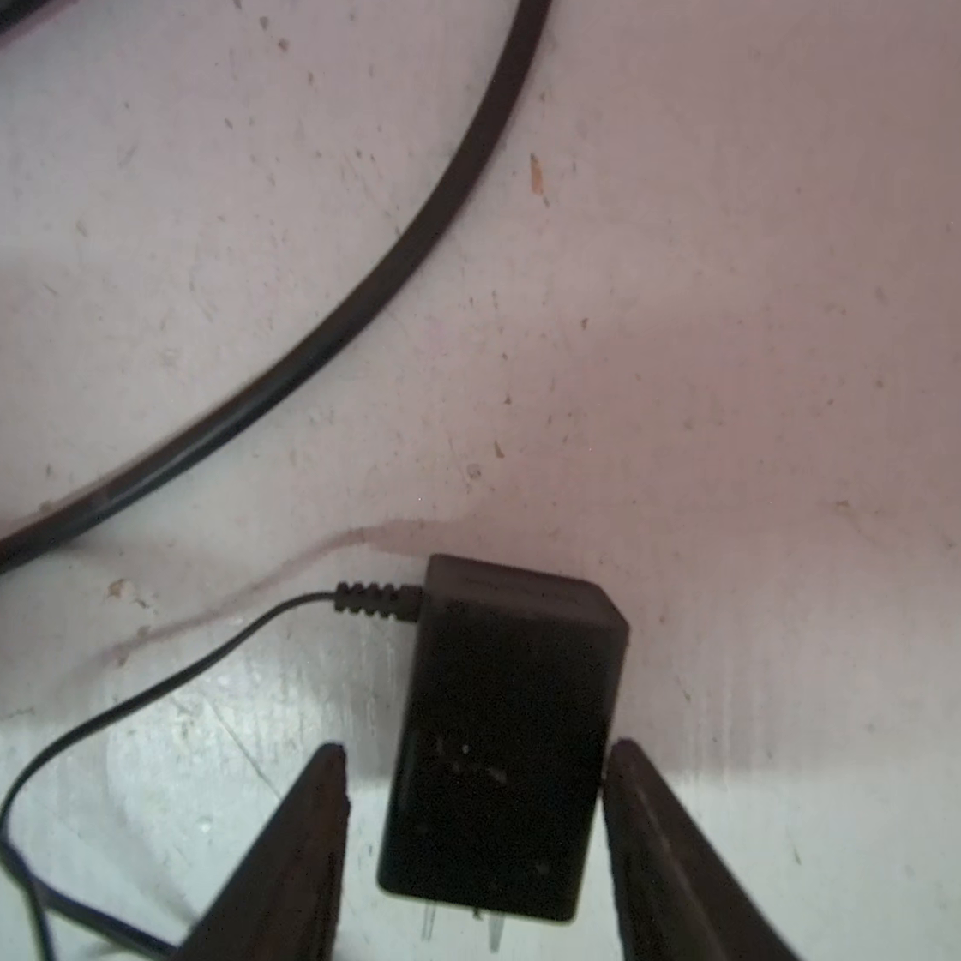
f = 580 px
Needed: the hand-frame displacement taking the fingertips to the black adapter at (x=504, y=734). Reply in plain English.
The move that takes the tool tip to the black adapter at (x=504, y=734), in its own frame, is 7 mm to the right, 7 mm up and 2 mm forward.
